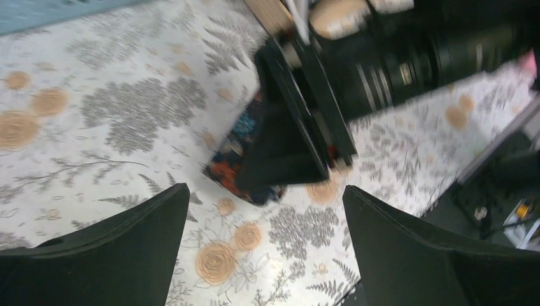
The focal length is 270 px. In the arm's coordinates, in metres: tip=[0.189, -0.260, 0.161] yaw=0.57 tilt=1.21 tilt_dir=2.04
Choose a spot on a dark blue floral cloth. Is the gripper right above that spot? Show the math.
Dark blue floral cloth: at (221, 169)
Spot straight below the gripper: (234, 218)
Gap right in the image ≈ -0.021 m
Gap up in the image ≈ 0.031 m
Image right, in the arm's axes = (cos(yaw), sin(yaw)) = (cos(0.57), sin(0.57)) = (0.842, 0.540)
Image up, in the arm's axes = (-sin(yaw), cos(yaw)) = (-0.540, 0.842)
Move = gap right × image right + gap up × image up = -0.021 × (0.842, 0.540) + 0.031 × (-0.540, 0.842) = (-0.034, 0.015) m
Target = tip + move = (0.189, -0.260) + (-0.034, 0.015) = (0.155, -0.245) m
Distance to move = √((-0.034)² + 0.015²) = 0.037 m
Lined up (within 0.02 m)? 0.037 ≥ 0.02, so no
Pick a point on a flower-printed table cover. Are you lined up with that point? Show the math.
Flower-printed table cover: at (128, 83)
Spot straight below the gripper: (234, 218)
Gap right in the image ≈ -0.127 m
Gap up in the image ≈ 0.145 m
Image right, in the arm's axes = (cos(yaw), sin(yaw)) = (cos(0.57), sin(0.57)) = (0.842, 0.540)
Image up, in the arm's axes = (-sin(yaw), cos(yaw)) = (-0.540, 0.842)
Move = gap right × image right + gap up × image up = -0.127 × (0.842, 0.540) + 0.145 × (-0.540, 0.842) = (-0.185, 0.054) m
Target = tip + move = (0.189, -0.260) + (-0.185, 0.054) = (0.004, -0.206) m
Distance to move = √((-0.185)² + 0.054²) = 0.193 m
Lined up (within 0.02 m)? 0.193 ≥ 0.02, so no
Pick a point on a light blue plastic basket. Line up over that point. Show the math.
Light blue plastic basket: at (25, 14)
Spot straight below the gripper: (234, 218)
Gap right in the image ≈ -0.226 m
Gap up in the image ≈ 0.197 m
Image right, in the arm's axes = (cos(yaw), sin(yaw)) = (cos(0.57), sin(0.57)) = (0.842, 0.540)
Image up, in the arm's axes = (-sin(yaw), cos(yaw)) = (-0.540, 0.842)
Move = gap right × image right + gap up × image up = -0.226 × (0.842, 0.540) + 0.197 × (-0.540, 0.842) = (-0.297, 0.044) m
Target = tip + move = (0.189, -0.260) + (-0.297, 0.044) = (-0.108, -0.216) m
Distance to move = √((-0.297)² + 0.044²) = 0.300 m
Already lined up (within 0.02 m)? 0.300 ≥ 0.02, so no
